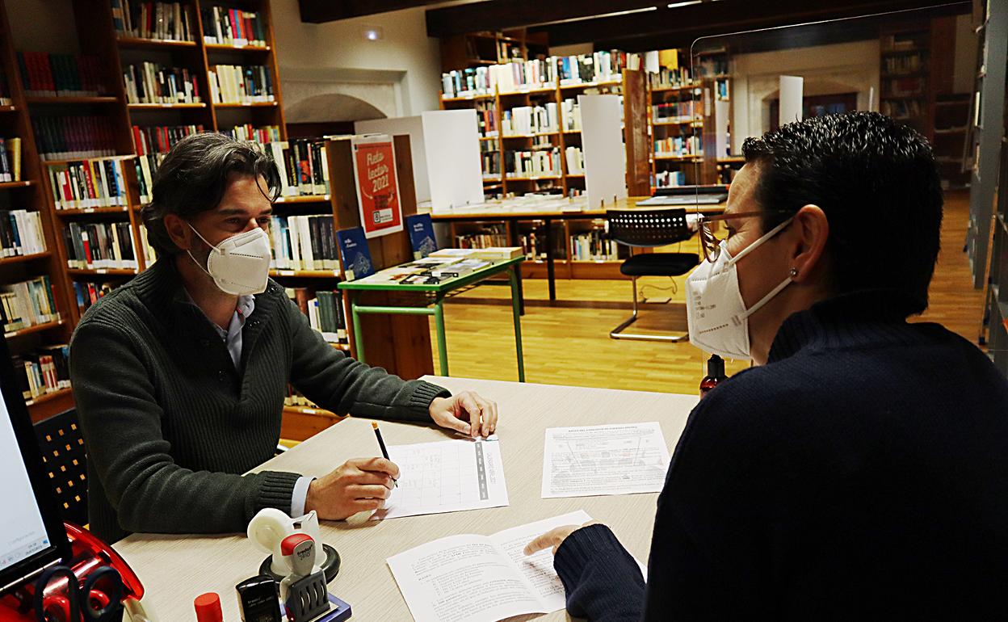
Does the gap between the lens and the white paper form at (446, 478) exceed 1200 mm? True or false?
true

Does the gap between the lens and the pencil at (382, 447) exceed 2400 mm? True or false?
false

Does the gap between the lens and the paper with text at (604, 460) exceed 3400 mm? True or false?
false

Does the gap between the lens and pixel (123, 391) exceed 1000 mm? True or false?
true

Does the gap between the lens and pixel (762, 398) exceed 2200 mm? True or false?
false

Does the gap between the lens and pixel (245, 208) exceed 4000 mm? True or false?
false

